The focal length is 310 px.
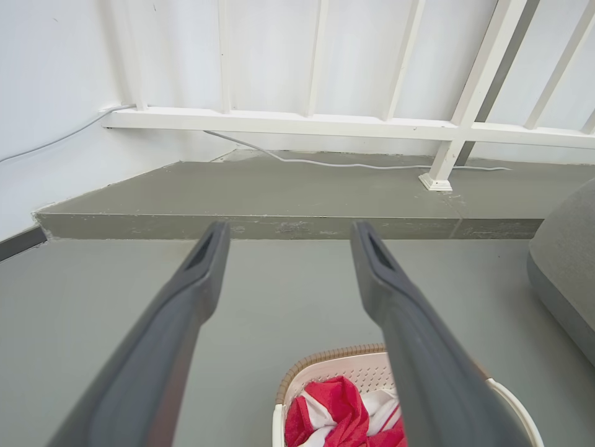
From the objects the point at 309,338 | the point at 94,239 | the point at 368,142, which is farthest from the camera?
the point at 368,142

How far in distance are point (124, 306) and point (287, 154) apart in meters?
0.62

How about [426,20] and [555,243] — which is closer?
[555,243]

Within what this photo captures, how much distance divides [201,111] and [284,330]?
51.1 cm

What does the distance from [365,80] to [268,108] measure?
0.998 feet

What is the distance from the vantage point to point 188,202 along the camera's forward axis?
2.335 ft

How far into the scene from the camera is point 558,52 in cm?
85.3

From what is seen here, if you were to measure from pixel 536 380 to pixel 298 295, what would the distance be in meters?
0.45

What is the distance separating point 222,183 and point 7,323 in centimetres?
52.8

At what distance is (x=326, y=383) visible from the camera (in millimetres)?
420

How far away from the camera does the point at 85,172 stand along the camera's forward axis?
0.66 meters

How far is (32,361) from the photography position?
46.6cm

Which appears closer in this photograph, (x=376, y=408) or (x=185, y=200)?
(x=376, y=408)

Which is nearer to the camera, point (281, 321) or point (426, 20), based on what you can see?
point (281, 321)

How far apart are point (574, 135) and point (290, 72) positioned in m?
0.79

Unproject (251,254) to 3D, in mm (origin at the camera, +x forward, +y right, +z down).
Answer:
(706, -108, 71)

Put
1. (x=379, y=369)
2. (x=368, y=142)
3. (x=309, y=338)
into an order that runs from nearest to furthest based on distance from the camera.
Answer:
(x=379, y=369)
(x=309, y=338)
(x=368, y=142)

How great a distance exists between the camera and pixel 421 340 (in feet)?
0.22

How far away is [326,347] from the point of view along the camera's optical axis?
1.815 feet

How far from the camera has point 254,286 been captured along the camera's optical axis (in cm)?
63.9

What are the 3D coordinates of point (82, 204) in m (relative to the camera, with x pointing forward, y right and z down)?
(0.659, -0.501, -0.044)

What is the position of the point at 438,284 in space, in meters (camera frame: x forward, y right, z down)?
(0.700, 0.316, 0.135)

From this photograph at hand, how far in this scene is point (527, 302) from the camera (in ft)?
2.26
